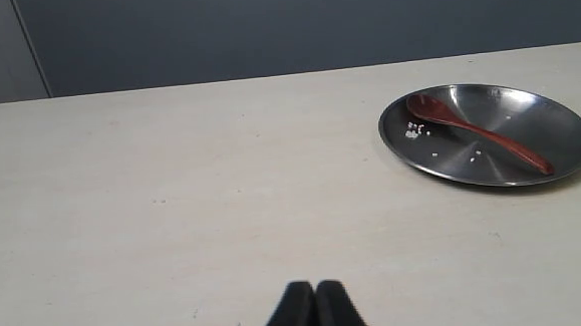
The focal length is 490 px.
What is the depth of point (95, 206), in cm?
43.5
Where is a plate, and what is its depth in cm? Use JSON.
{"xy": [447, 151], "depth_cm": 47.3}
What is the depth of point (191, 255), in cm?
37.8
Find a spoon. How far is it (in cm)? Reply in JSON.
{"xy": [426, 108], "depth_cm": 52.5}
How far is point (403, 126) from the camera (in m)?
0.512
